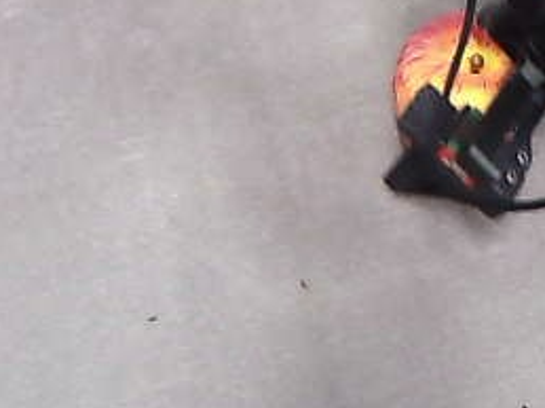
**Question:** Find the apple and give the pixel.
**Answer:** (440, 62)

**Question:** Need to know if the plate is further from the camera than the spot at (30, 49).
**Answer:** not visible

